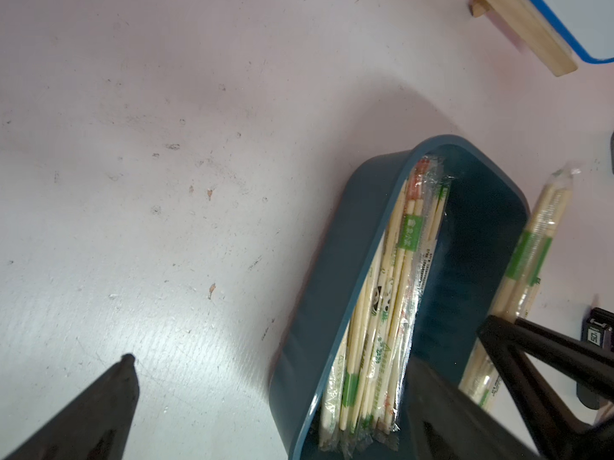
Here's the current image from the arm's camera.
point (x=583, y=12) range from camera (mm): 256
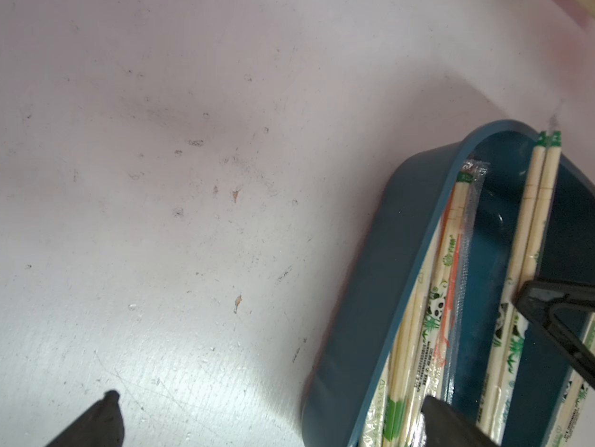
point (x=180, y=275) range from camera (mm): 177
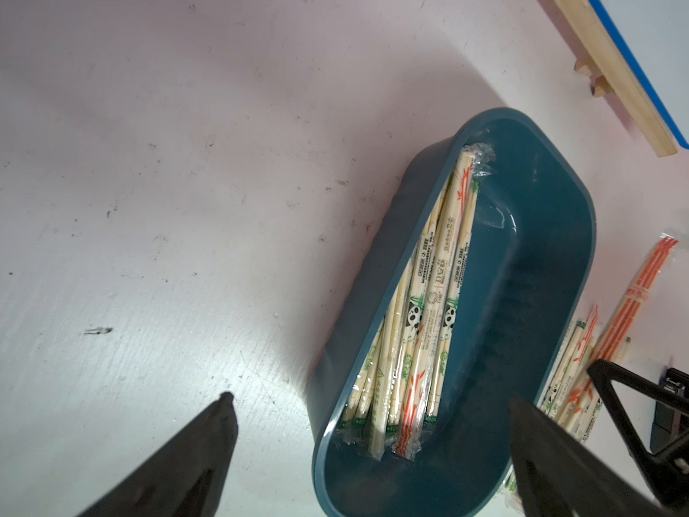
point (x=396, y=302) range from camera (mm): 218
